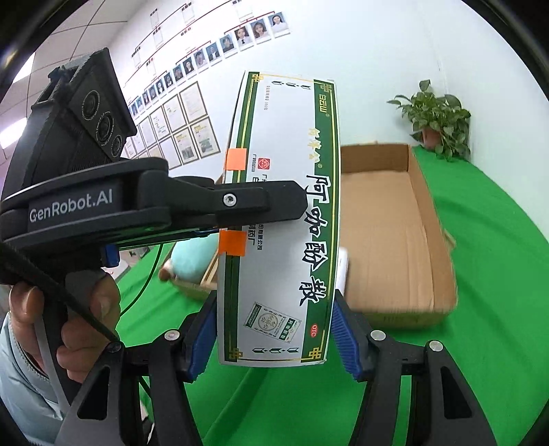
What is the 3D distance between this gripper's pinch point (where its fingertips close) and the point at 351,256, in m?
0.224

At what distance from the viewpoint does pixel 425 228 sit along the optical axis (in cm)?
28.4

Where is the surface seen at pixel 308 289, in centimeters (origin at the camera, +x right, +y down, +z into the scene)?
(1.7, 2.7, 10.6)

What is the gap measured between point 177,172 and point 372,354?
6.982 feet

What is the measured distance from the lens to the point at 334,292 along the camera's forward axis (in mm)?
109

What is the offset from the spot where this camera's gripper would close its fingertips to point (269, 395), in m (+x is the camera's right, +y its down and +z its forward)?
(-0.008, 0.154, 0.073)

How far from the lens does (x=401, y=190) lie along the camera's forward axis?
1.197 ft

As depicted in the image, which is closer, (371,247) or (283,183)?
(283,183)

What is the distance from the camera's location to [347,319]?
90 mm

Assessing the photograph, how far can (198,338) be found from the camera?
0.246 ft

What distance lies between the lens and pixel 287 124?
105mm

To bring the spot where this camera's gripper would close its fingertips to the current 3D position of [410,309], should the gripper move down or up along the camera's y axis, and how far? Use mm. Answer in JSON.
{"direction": "down", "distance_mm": 38}

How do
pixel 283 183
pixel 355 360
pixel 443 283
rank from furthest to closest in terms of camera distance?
1. pixel 443 283
2. pixel 283 183
3. pixel 355 360

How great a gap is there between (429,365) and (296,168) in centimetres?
10.8

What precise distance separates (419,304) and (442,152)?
884 mm

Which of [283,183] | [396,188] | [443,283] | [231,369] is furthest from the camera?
[396,188]

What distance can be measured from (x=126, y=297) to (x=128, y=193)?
0.558m

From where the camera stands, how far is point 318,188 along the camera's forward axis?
0.107 meters

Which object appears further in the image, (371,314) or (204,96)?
(204,96)

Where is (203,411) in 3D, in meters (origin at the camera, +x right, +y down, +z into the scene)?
(-0.094, 0.227, 0.192)

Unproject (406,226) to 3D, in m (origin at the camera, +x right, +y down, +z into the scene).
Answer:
(0.225, -0.020, 0.312)

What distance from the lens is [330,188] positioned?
0.108 meters

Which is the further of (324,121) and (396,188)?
(396,188)

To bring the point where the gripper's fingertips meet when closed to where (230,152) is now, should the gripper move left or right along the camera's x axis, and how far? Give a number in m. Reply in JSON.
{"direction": "left", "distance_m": 0.024}

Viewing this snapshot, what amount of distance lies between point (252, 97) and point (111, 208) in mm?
99

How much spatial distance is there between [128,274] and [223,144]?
1.253 m

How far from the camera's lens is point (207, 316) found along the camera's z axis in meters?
0.090
